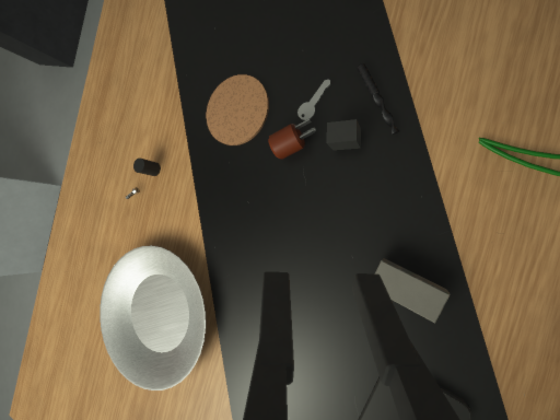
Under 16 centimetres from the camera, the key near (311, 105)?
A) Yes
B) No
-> B) No
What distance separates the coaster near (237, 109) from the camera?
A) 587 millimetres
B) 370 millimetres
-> B) 370 millimetres
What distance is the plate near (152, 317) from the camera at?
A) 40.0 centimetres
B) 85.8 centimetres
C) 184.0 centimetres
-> A) 40.0 centimetres
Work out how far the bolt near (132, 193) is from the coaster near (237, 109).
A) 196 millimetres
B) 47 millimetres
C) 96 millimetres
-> A) 196 millimetres
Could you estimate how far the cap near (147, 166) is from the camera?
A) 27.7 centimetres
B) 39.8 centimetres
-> B) 39.8 centimetres
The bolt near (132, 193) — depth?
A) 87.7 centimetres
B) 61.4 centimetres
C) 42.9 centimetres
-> C) 42.9 centimetres
